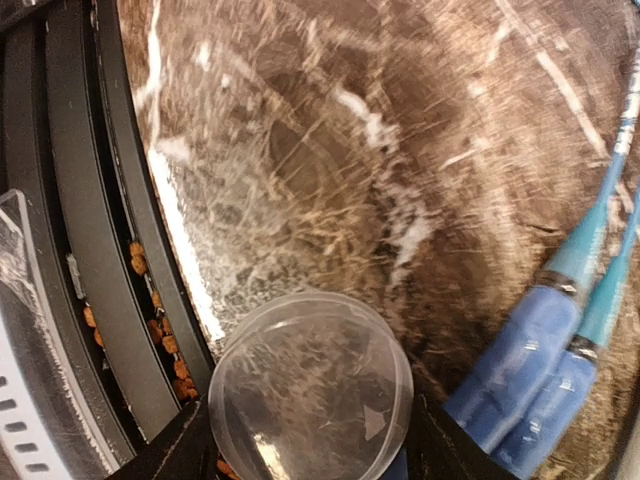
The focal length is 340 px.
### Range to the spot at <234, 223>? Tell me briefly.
116 millimeters or so.

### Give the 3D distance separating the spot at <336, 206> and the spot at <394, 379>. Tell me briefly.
That's roughly 61 millimeters.

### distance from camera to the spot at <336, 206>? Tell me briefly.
The camera is 119 millimeters from the spot at <336, 206>.

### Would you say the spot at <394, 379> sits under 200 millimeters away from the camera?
Yes.

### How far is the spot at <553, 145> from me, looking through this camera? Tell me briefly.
Looks like 129 millimeters.

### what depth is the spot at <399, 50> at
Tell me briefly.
126 millimeters.

